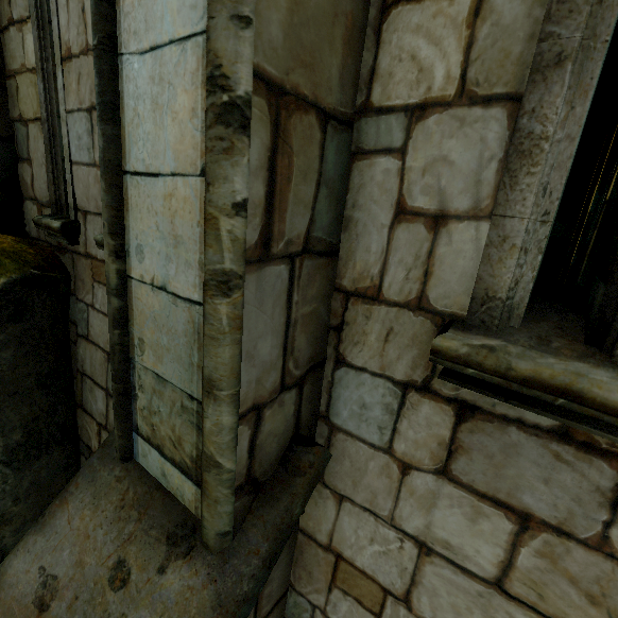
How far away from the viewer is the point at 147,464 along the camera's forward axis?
1267mm

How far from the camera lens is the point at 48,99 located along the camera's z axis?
7.28 feet

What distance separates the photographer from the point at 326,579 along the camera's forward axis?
1.39 meters

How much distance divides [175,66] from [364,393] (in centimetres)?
108

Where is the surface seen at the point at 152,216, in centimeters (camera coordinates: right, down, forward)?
(-45, -27, 96)

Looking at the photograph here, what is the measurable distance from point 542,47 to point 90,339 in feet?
9.10

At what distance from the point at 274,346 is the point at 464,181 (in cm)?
68

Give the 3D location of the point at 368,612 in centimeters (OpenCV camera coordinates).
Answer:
(22, 114, 128)

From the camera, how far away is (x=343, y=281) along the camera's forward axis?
1152 millimetres

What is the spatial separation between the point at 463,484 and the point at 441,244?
2.37 ft

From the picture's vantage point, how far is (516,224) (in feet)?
2.76

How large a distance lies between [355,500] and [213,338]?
87 cm

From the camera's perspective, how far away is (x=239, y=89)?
690 mm

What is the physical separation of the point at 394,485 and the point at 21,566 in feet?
4.41

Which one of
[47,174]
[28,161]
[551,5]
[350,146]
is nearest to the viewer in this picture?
[551,5]

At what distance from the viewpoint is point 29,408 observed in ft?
7.72

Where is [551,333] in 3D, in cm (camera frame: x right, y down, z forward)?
(63, 6, 89)

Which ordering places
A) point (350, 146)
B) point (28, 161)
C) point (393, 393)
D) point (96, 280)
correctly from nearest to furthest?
point (350, 146) → point (393, 393) → point (96, 280) → point (28, 161)

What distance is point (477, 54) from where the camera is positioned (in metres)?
0.83

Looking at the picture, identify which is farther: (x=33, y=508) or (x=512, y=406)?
(x=33, y=508)

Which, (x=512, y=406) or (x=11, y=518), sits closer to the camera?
(x=512, y=406)

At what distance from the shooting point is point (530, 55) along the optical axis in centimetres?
78

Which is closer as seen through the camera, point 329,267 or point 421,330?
point 421,330
